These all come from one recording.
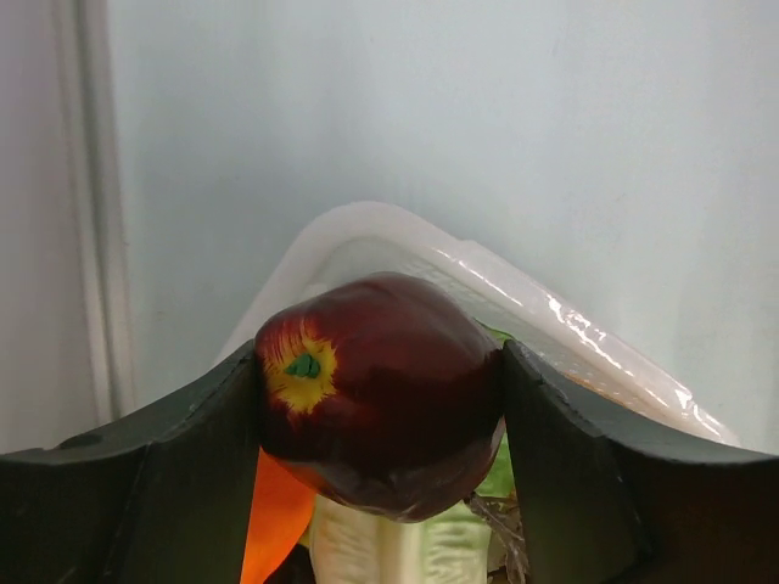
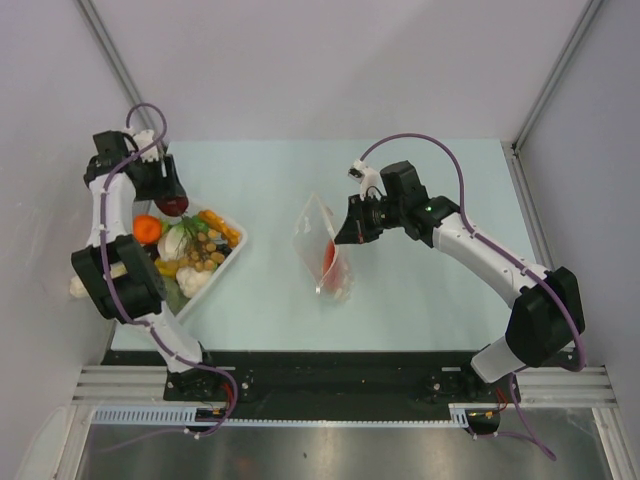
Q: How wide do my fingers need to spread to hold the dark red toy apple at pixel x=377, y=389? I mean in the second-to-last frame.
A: 6.7 centimetres
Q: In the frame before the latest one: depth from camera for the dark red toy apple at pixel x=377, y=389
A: 11.6 centimetres
